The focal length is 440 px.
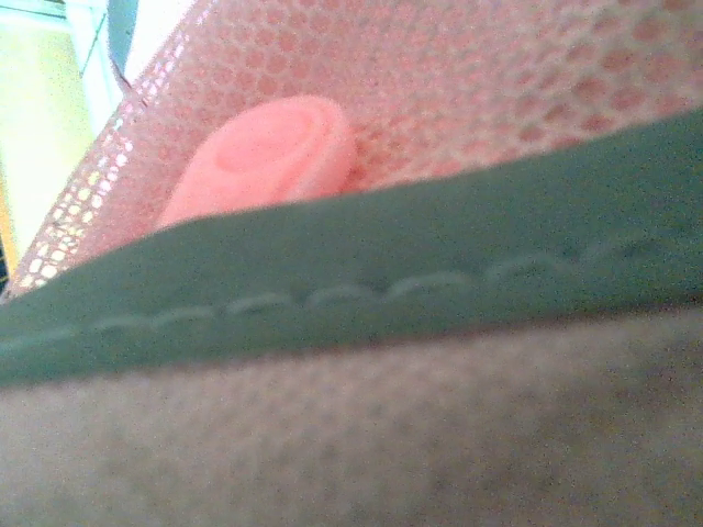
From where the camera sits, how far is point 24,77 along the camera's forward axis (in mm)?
559

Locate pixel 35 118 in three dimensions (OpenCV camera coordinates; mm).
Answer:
(-414, -197, 563)

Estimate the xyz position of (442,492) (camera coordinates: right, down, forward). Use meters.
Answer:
(0.012, 0.030, 0.057)

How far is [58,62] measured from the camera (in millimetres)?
582

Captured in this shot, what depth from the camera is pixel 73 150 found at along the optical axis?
1.926 ft

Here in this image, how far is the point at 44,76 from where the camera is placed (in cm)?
57.1

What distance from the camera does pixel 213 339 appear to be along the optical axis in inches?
2.03

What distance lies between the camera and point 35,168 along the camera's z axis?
22.07 inches

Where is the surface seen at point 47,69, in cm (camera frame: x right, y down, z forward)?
(-40.6, -26.5, 57.4)

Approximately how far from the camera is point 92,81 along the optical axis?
1.596 feet

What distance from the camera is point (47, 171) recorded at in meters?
0.569

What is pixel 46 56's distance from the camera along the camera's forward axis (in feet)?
1.884
